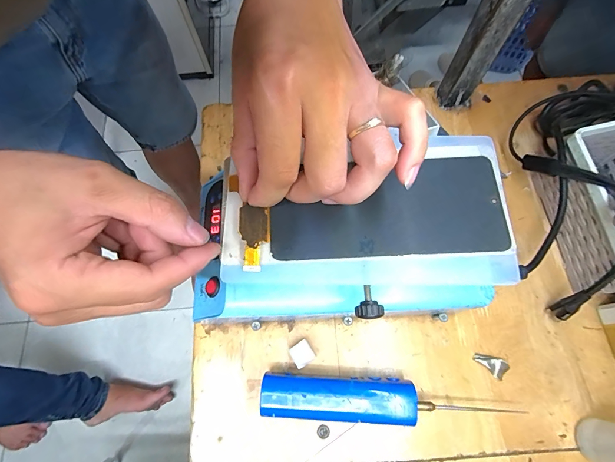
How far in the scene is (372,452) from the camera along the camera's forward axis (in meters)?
0.285

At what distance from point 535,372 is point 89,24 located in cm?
64.3

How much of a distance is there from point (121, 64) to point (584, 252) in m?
0.636

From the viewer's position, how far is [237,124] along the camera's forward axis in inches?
7.75

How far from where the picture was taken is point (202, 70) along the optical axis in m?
1.232

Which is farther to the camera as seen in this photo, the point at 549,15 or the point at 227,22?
the point at 227,22

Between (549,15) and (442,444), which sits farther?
(549,15)

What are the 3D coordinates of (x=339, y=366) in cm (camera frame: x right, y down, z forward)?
(3.0, 12.7, 30.9)

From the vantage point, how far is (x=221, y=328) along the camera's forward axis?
1.058ft

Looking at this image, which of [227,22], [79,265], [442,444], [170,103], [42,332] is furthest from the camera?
[227,22]

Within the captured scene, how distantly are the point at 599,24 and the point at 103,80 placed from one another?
80.3 cm

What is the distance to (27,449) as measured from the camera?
0.881 m

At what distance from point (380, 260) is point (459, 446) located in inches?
7.94

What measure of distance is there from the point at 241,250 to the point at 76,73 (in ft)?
1.437

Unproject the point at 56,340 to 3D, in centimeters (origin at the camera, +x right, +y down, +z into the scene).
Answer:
(-75.9, 33.3, 99.3)

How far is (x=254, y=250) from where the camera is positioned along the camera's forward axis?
0.204m

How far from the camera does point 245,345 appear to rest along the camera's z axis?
0.317 m

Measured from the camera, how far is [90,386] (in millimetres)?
837

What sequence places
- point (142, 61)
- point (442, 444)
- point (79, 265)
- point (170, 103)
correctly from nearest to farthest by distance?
point (79, 265) → point (442, 444) → point (142, 61) → point (170, 103)

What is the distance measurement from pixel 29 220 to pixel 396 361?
29.3 centimetres

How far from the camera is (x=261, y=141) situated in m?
0.167

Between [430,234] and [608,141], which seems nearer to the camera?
[430,234]

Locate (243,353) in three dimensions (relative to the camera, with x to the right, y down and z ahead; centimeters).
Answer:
(-6.1, 11.8, 31.5)
